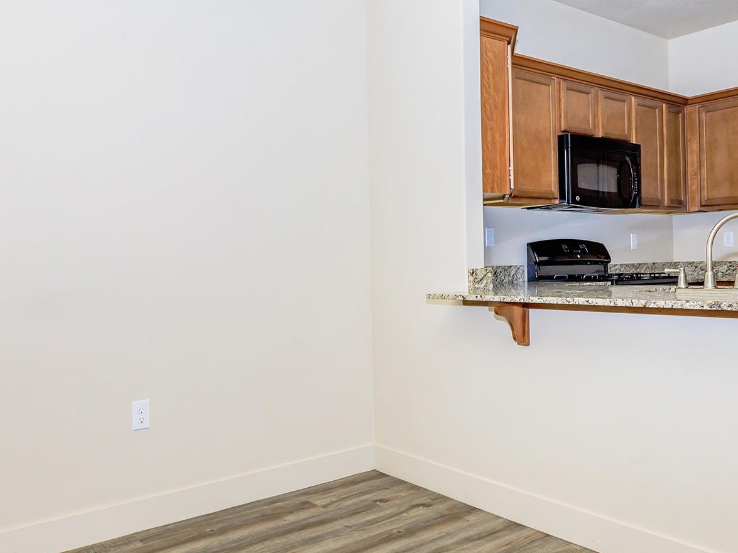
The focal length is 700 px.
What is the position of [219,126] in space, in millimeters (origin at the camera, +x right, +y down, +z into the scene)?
(-647, -665, 3145)

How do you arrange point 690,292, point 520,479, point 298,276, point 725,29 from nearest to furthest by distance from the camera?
point 690,292 < point 520,479 < point 298,276 < point 725,29

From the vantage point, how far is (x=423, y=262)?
3.26m

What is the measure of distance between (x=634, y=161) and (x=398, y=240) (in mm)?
1841

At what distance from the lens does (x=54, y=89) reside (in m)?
2.77

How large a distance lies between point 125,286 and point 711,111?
12.8ft

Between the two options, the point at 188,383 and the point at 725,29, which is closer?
the point at 188,383

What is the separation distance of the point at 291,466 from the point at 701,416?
188 centimetres

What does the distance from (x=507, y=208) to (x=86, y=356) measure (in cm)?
241

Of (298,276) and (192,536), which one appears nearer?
(192,536)

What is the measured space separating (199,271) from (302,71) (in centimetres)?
108

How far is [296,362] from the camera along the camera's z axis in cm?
338

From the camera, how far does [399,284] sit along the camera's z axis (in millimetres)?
3427

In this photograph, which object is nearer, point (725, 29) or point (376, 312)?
point (376, 312)

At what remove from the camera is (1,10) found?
2660 mm

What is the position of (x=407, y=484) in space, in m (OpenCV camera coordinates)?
(0.19, 0.99, 3.40)

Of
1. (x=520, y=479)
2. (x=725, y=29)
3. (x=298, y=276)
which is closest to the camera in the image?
(x=520, y=479)

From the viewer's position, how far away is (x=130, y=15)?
2.92m

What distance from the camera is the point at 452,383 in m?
3.18

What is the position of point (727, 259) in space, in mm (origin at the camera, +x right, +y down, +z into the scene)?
(2532, -121, 4761)

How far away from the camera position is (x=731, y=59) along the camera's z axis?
15.5 ft

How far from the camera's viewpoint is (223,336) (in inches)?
125

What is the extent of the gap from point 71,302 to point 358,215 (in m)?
1.39
